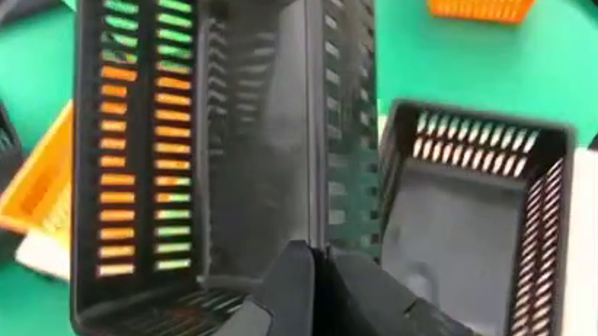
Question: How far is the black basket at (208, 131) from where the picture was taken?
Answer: 19.5 centimeters.

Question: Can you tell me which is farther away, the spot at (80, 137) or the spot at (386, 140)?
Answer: The spot at (386, 140).

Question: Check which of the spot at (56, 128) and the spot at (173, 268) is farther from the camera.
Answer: The spot at (56, 128).

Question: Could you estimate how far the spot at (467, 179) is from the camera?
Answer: 33.8 centimeters.

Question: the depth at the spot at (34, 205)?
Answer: 33.1 centimeters.

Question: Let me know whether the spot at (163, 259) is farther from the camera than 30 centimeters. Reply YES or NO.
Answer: NO.

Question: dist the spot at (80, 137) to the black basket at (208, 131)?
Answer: 5.2 centimeters.

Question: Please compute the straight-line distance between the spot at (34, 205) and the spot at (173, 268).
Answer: 20.7 centimeters.

